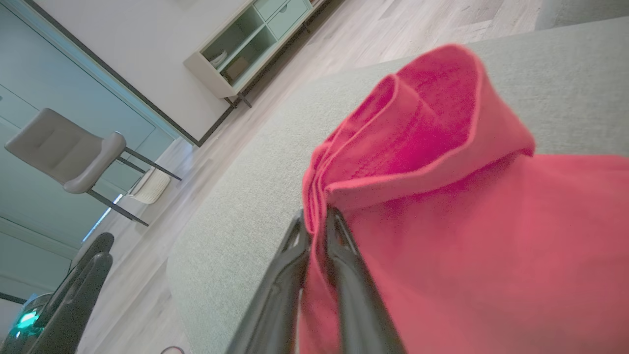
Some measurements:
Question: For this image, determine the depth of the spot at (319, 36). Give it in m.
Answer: around 1.906m

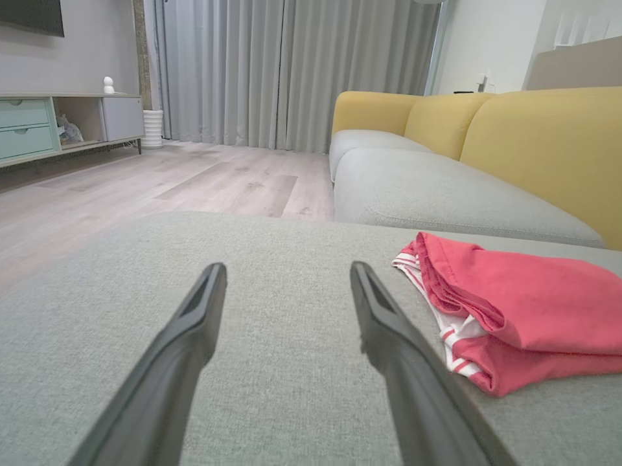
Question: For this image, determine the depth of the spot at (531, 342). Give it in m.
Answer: around 0.226m

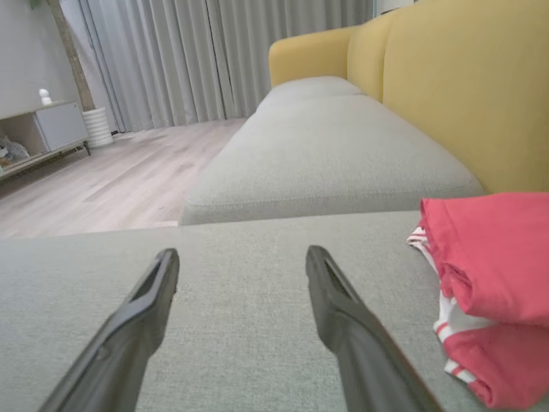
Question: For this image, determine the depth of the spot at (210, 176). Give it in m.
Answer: around 0.669m

